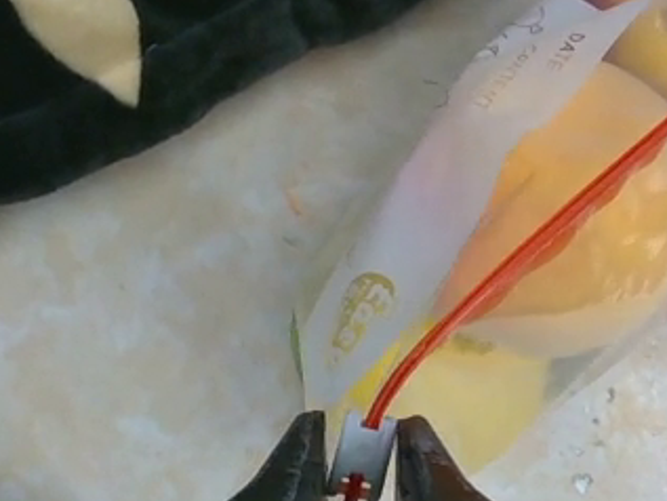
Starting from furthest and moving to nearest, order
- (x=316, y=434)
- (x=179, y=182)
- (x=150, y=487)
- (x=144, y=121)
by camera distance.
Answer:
(x=179, y=182)
(x=150, y=487)
(x=144, y=121)
(x=316, y=434)

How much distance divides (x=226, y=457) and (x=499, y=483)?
126mm

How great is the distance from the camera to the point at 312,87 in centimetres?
41.8

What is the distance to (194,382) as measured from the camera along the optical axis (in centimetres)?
38.0

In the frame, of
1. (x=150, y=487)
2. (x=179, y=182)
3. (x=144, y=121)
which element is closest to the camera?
(x=144, y=121)

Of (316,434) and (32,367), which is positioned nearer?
(316,434)

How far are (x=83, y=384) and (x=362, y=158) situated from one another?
0.560ft

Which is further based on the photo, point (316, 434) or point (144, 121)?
point (144, 121)

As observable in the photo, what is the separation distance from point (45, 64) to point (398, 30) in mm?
182

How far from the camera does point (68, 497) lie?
1.206 ft

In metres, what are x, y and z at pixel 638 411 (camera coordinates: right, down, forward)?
(0.142, 0.075, 0.372)

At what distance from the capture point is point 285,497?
0.10 metres

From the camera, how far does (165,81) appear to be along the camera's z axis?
0.34 metres

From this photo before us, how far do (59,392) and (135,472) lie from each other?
5.2cm

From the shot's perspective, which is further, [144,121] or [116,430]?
[116,430]

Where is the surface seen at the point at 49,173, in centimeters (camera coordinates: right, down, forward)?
(-11.6, -3.1, 34.3)

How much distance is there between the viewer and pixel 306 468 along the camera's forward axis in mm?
114

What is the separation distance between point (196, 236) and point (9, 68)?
119mm

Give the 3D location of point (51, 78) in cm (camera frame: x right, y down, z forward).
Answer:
(-10.7, -6.5, 32.4)

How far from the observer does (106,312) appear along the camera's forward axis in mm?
390

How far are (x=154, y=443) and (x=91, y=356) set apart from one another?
51mm

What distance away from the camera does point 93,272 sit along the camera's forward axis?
15.55 inches

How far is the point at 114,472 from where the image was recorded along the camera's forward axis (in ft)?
1.21
